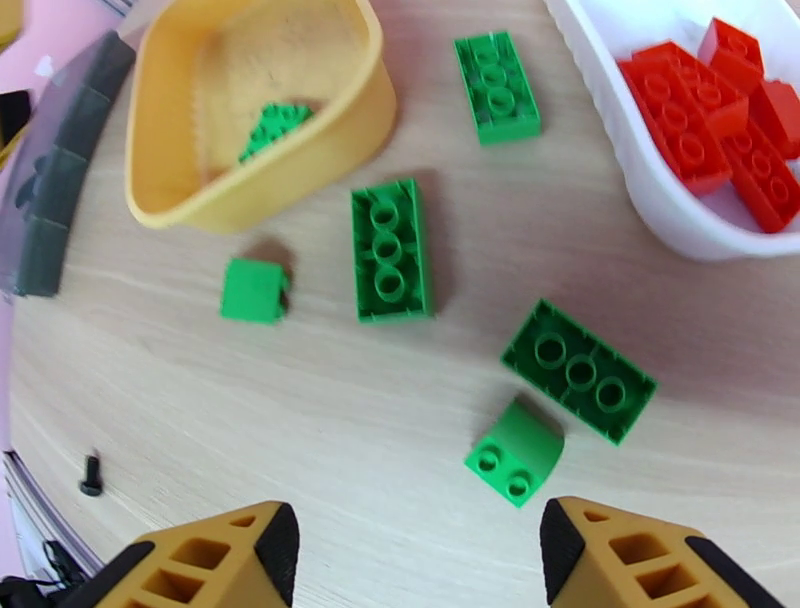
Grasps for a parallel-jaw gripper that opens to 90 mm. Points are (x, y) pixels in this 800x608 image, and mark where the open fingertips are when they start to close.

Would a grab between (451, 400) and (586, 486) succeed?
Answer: Yes

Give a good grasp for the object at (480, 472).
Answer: [[470, 411], [561, 484]]

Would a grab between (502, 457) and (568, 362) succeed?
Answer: No

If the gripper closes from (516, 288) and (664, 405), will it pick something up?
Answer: Yes

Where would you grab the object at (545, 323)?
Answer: [[542, 422], [609, 321]]

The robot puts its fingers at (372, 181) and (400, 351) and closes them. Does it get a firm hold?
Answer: No

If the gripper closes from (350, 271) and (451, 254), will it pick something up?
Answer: Yes

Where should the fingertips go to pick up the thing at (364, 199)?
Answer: [[347, 267], [454, 250]]

